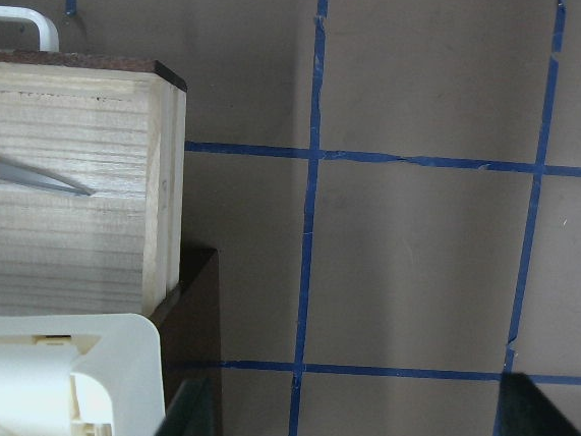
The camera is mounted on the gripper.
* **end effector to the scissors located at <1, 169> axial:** 217mm.
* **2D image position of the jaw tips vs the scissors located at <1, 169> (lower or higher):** Lower.
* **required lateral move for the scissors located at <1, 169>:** Left.
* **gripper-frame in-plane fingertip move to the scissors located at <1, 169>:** 259mm to the left, 70mm up.
